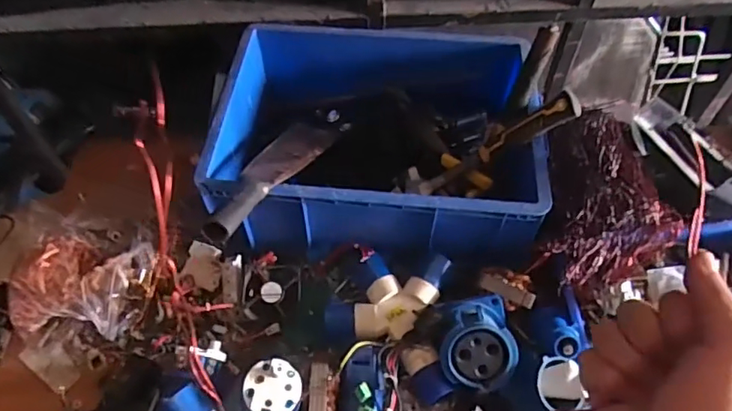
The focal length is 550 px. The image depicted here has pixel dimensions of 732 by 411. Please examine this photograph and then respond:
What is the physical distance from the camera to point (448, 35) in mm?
997

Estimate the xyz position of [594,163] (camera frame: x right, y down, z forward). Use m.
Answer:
(0.307, -0.056, 0.743)

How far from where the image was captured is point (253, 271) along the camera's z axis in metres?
0.811

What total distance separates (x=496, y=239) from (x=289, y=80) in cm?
47.9

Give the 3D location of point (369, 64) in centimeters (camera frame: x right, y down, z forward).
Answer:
(0.6, -25.2, 98.9)

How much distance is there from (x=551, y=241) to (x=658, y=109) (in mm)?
358

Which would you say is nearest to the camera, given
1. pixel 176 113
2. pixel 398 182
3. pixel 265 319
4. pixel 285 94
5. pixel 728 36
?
pixel 265 319

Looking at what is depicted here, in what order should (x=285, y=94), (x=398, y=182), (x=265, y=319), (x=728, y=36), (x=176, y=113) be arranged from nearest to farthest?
1. (x=265, y=319)
2. (x=398, y=182)
3. (x=285, y=94)
4. (x=176, y=113)
5. (x=728, y=36)

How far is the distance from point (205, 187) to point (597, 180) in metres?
0.523

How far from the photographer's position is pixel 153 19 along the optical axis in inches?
38.19

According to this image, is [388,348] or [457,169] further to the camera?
[457,169]

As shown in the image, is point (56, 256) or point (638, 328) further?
point (56, 256)

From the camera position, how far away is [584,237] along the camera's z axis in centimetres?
73.3

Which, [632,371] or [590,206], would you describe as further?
[590,206]

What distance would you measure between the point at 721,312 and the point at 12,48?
6.096 feet

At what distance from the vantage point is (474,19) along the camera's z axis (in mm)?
1005

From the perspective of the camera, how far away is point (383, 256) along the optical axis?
0.816 m

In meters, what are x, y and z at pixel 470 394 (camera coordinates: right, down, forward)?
(0.133, 0.241, 0.705)

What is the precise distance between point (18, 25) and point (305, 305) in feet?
2.343

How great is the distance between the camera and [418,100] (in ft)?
3.279

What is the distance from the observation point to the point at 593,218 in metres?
0.725

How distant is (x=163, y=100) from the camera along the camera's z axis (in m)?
1.563

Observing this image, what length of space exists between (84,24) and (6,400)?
62.2 centimetres
